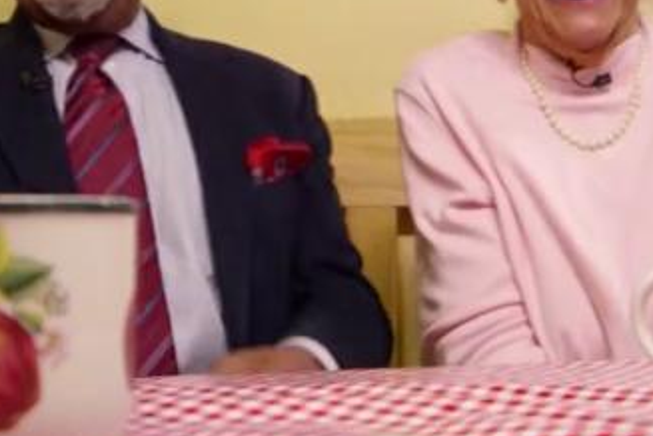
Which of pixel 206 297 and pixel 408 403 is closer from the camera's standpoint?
pixel 408 403

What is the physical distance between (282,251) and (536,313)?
292 mm

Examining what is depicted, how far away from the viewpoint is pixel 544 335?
1.21 m

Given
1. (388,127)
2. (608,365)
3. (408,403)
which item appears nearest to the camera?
(408,403)

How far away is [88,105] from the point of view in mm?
1251

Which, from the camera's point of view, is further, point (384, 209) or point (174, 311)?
point (384, 209)

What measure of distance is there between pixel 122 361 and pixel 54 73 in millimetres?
890

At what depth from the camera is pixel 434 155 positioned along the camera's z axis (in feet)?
4.21

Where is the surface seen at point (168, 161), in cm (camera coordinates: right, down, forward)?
(-18, -7, 127)

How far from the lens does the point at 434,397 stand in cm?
61

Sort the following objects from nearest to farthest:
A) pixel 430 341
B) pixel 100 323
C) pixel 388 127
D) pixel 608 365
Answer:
pixel 100 323 → pixel 608 365 → pixel 430 341 → pixel 388 127

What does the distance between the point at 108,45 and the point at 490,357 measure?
1.91 feet

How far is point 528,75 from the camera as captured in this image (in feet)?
4.31

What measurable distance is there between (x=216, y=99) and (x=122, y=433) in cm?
87

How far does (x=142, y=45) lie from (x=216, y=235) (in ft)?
0.88

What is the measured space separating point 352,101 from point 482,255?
0.43m

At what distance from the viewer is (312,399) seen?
23.8 inches

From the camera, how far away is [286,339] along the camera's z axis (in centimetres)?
116

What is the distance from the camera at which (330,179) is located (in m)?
1.36

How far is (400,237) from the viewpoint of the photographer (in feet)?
5.19

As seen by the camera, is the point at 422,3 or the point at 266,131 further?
the point at 422,3

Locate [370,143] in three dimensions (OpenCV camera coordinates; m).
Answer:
(0.06, -0.10, 1.51)

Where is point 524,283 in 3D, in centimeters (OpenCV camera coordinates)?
(22, 7, 122)
